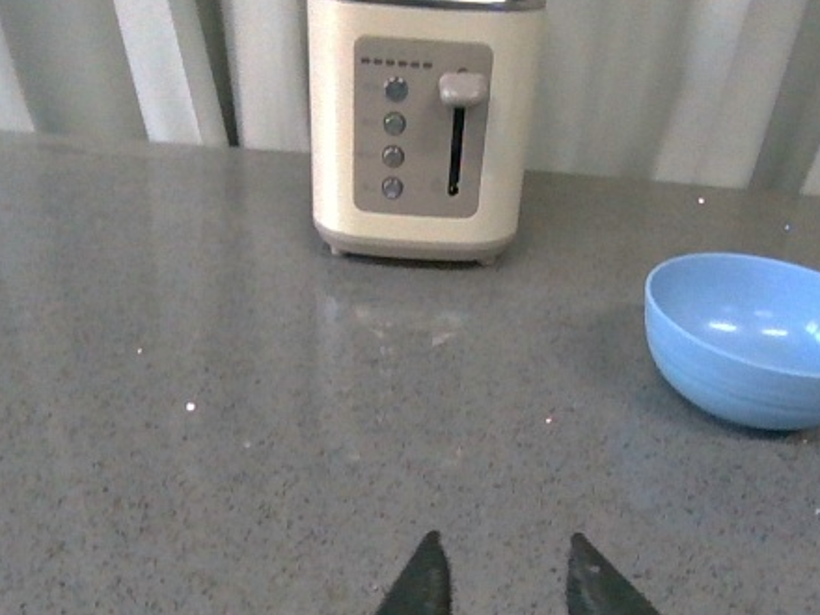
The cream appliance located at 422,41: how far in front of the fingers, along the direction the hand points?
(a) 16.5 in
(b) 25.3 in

a

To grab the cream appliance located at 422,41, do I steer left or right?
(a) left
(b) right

a

